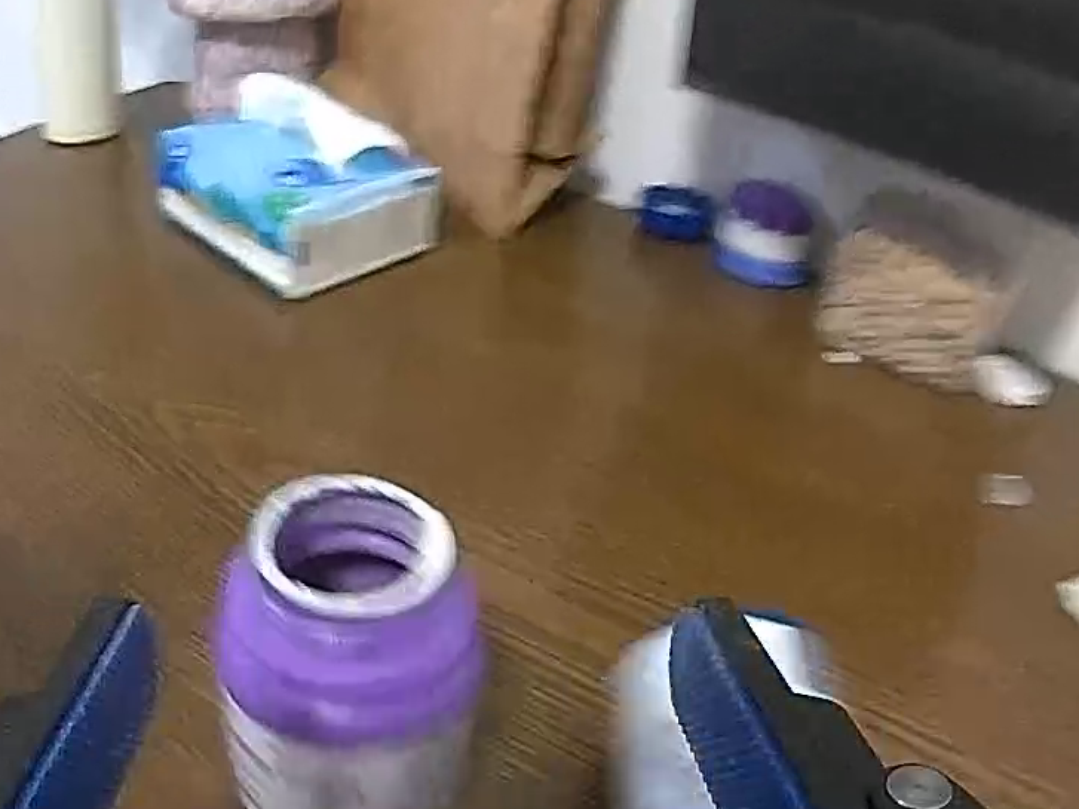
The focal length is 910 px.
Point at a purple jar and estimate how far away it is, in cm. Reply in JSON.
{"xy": [351, 653], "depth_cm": 18.0}
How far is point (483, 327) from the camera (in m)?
0.457
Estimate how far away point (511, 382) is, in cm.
41.6
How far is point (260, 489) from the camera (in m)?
0.345
